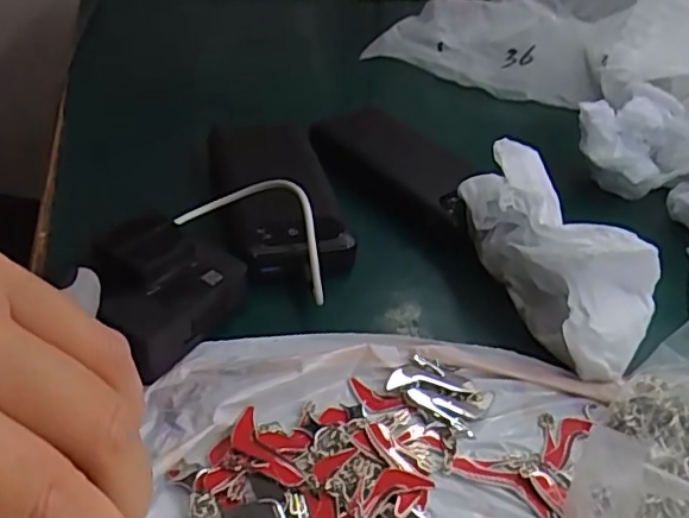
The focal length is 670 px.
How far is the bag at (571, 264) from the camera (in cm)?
38.8
